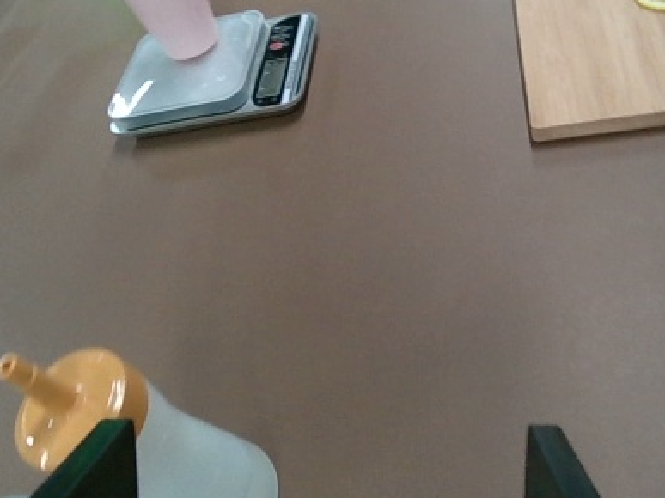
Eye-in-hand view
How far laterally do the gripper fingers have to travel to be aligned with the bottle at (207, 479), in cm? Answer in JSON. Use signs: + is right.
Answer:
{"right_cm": -7.6}
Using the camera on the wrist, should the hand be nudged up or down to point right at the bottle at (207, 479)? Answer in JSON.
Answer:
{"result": "down"}
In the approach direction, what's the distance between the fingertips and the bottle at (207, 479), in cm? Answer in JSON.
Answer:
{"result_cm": 16.2}
